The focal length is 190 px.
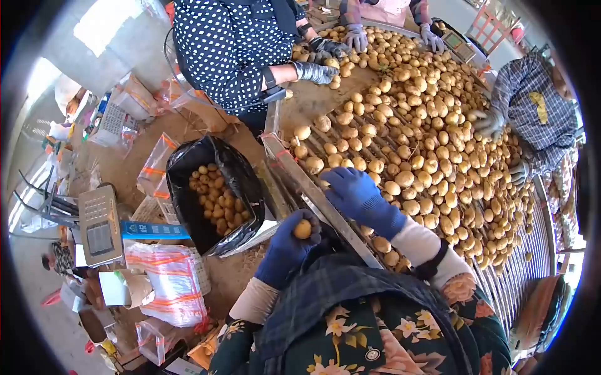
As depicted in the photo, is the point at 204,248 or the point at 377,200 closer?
the point at 377,200

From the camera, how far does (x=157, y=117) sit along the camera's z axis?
57.23 inches

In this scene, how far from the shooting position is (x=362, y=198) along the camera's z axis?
12.57 inches

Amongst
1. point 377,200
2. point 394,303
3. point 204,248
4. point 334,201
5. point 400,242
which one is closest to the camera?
point 394,303

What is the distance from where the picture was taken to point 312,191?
0.441 metres

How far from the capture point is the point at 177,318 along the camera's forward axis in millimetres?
727

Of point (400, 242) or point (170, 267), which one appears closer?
point (400, 242)

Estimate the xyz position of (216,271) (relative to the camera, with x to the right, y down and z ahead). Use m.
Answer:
(-0.586, 0.570, 1.211)

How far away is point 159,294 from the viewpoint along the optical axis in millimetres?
737

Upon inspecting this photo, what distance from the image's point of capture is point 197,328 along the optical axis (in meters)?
0.819

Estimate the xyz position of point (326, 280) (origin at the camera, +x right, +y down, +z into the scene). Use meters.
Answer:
(0.045, 0.134, 0.270)

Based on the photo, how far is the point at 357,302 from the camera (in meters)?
0.209

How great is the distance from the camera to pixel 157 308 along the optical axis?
682mm

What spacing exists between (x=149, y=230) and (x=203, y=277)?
796mm

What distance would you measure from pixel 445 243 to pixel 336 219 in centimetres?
24.3

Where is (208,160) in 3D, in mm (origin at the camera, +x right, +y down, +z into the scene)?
(-408, -149, 811)

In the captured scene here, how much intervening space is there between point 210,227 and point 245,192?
0.325 m

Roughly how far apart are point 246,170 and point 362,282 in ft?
1.818

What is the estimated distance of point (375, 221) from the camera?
31.2 centimetres

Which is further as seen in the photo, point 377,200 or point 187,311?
point 187,311

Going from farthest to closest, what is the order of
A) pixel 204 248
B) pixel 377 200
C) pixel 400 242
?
pixel 204 248, pixel 377 200, pixel 400 242

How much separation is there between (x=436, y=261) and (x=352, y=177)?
8.68 inches

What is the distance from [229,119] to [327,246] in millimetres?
1227
